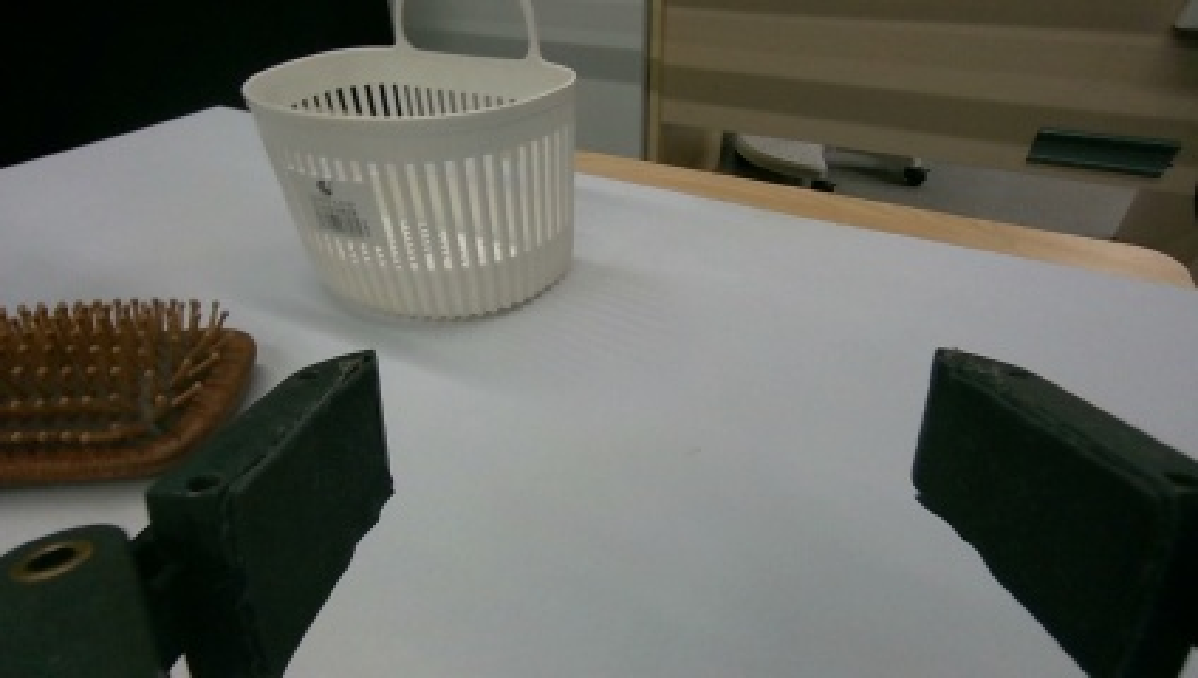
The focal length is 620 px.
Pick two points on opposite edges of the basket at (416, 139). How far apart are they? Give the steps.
Physical size ≈ 13.9 cm
Edge pixels: (295, 217), (573, 106)
Size in pixels = sqrt((573 - 295)^2 + (217 - 106)^2) = 299 px
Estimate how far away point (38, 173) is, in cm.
47.6
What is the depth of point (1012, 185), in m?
1.710
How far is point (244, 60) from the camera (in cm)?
138.3
